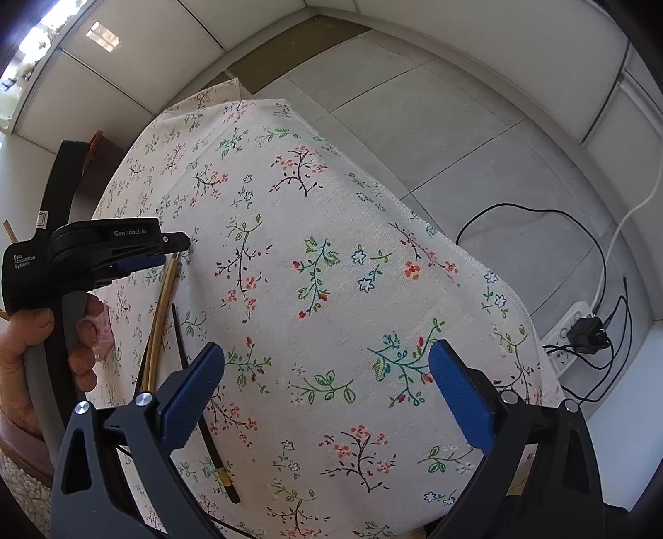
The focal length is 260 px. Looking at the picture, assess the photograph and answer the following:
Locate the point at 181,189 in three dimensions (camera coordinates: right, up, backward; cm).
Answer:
(-16.7, 9.8, -24.7)

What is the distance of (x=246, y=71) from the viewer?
719 millimetres

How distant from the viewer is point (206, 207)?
22.3cm

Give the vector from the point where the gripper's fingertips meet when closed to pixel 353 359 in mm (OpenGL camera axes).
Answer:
(15, -16, -21)

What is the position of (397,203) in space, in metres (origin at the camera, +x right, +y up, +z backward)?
(0.058, 0.059, -0.201)

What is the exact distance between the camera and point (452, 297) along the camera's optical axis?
0.457 feet

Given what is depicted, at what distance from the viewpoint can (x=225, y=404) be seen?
0.176 metres

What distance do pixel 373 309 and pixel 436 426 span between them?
8.5 cm

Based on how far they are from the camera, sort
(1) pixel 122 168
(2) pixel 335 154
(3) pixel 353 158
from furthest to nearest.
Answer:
(3) pixel 353 158 > (1) pixel 122 168 > (2) pixel 335 154

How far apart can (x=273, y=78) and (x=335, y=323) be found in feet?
2.799

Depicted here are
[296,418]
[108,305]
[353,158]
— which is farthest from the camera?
[353,158]

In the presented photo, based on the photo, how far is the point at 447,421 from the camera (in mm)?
122

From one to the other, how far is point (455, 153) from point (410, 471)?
504mm

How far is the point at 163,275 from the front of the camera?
23.0 cm

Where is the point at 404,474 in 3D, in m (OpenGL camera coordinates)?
(0.050, -0.130, -0.122)

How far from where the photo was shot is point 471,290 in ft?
0.518

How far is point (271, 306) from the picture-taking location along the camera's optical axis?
0.581 ft

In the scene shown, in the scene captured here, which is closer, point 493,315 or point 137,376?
point 493,315

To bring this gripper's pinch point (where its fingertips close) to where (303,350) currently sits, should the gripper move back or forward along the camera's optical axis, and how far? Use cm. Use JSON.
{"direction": "forward", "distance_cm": 3.3}

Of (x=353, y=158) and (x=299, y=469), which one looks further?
(x=353, y=158)

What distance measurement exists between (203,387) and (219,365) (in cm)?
1.7

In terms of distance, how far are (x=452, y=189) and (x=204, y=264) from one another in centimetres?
41.4

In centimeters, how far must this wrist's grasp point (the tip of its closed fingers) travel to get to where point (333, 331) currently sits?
2.9

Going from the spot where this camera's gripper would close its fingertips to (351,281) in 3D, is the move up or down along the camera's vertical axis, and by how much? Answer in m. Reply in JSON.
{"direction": "up", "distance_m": 0.032}

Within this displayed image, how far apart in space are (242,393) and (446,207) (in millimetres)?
415

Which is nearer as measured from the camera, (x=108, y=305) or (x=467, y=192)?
(x=108, y=305)

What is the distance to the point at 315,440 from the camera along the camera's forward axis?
14.7 centimetres
